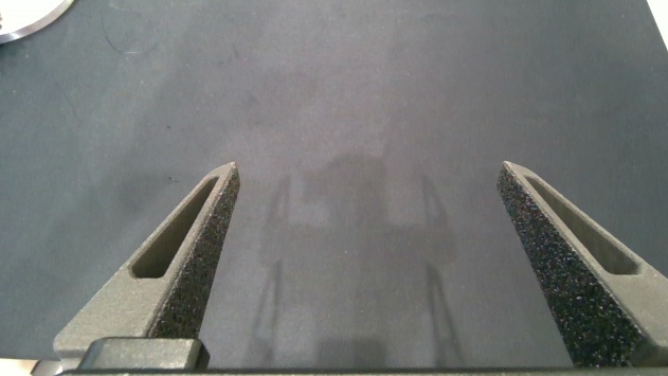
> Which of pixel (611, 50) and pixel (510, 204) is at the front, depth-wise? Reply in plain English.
Pixel (510, 204) is in front.
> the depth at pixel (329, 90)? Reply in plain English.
10.8 inches, roughly.
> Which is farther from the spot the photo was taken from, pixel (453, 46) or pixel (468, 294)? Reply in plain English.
That's pixel (453, 46).
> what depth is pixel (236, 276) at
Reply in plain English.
About 8.7 inches from the camera.
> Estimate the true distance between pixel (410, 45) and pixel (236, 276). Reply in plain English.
It comes to 9.2 inches.
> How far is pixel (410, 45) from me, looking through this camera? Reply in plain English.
Pixel (410, 45) sits about 11.6 inches away.
